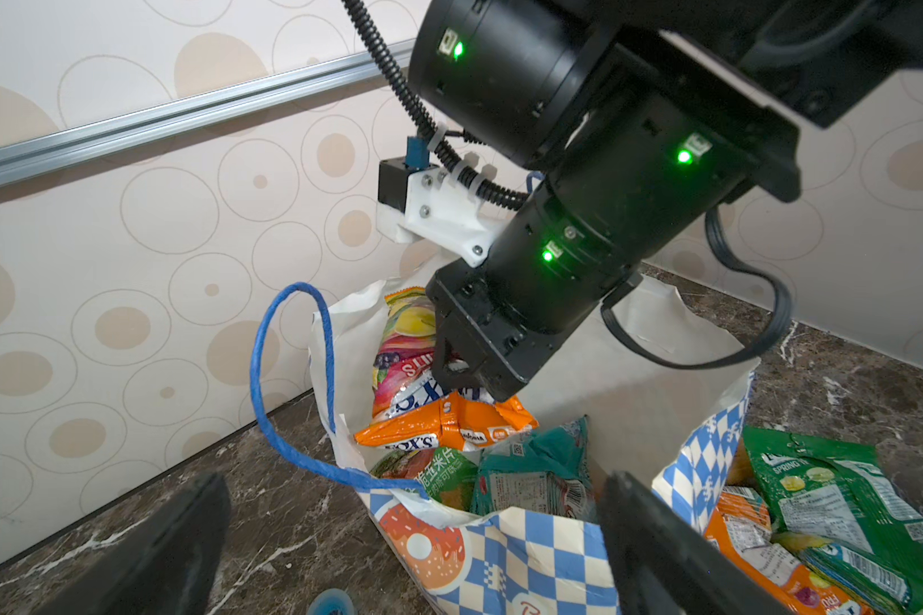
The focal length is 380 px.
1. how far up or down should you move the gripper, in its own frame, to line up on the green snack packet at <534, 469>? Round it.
Move the gripper 25 cm down.
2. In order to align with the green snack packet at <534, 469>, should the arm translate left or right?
Right for the green snack packet at <534, 469>.
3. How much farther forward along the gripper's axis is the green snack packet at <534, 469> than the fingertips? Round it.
Approximately 20 cm.
